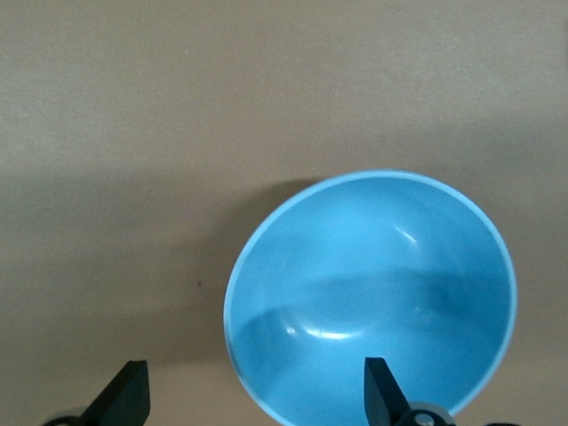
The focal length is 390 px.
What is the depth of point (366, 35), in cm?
20.3
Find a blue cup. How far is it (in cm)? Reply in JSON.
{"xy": [378, 262], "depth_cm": 22.1}
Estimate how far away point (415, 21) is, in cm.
20.3
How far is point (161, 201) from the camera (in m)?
0.213
